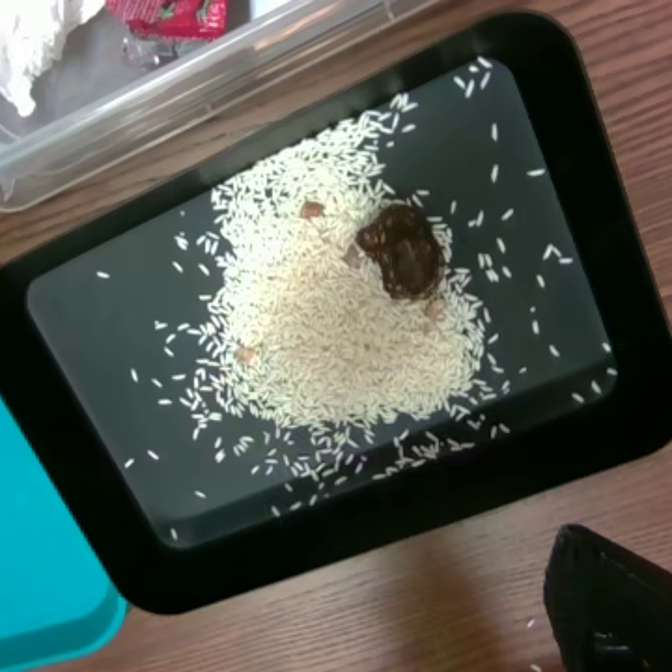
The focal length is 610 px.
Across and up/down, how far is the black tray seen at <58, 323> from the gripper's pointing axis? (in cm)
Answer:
left 9.9 cm and down 5.0 cm
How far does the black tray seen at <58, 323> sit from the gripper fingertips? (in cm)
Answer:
23.3 cm
